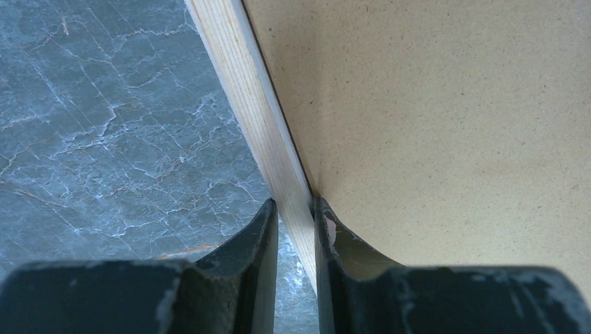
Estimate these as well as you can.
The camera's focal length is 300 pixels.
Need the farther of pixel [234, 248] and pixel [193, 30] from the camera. Pixel [193, 30].
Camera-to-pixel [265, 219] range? 4.6 in.
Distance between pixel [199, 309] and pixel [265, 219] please 3.4 in.
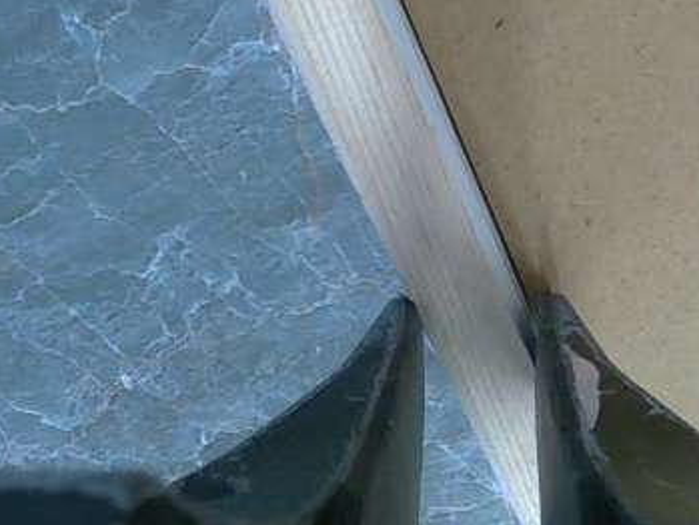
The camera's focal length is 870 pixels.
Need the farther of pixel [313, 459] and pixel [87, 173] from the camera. Pixel [87, 173].
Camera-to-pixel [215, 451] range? 7.8 in.
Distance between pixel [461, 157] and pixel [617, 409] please 2.5 in.
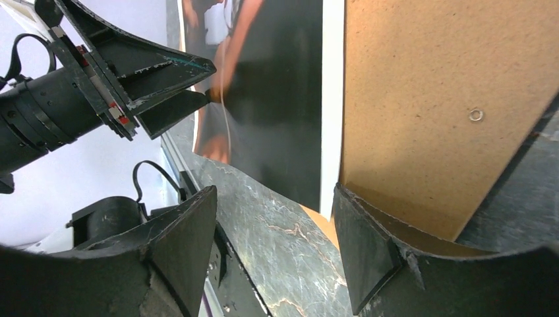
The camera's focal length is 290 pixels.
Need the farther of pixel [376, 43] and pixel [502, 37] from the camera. Pixel [376, 43].
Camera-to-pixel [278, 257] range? 9.2 in.
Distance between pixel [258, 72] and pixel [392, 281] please 7.0 in.
